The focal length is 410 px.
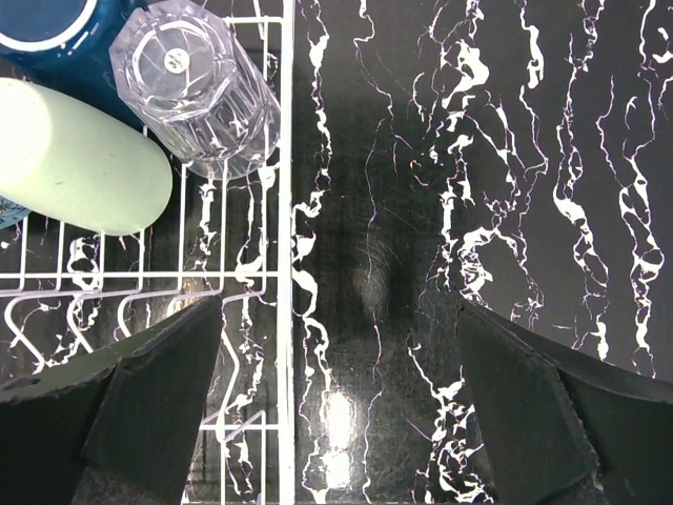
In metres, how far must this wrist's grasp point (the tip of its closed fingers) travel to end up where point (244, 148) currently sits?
0.159

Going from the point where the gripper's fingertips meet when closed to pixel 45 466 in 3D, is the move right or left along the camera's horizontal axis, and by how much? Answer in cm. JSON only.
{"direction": "left", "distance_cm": 4.3}

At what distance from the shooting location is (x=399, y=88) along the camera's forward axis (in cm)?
33.1

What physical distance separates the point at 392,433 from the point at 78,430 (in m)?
0.286

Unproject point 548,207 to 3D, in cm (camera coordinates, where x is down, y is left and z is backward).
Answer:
(-4.0, -16.8, -33.0)

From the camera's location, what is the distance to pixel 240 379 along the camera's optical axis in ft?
1.045

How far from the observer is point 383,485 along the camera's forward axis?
31.8 centimetres

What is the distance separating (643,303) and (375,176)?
239mm

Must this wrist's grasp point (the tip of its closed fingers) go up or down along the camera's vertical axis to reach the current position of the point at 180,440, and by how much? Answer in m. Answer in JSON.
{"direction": "down", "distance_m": 0.031}

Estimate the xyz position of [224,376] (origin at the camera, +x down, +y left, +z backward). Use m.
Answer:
(0.092, 0.090, -0.318)

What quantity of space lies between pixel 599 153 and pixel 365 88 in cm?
19.8

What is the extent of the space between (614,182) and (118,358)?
0.374m

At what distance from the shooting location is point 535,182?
33.1cm

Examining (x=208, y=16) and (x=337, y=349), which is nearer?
(x=208, y=16)

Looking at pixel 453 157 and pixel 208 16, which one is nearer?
pixel 208 16

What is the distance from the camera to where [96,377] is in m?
0.080

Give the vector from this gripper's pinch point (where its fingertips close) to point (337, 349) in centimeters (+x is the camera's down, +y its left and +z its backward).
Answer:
(5.3, 0.1, -17.2)

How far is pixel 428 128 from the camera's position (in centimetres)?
33.0

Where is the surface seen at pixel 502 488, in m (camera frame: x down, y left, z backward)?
(0.062, -0.043, -0.109)

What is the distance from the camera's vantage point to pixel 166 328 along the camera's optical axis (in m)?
0.112

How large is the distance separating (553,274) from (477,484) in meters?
0.177

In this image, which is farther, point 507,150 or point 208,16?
point 507,150

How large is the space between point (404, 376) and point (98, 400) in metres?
0.273

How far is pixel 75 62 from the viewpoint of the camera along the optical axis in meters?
0.226

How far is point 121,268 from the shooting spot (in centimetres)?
31.9
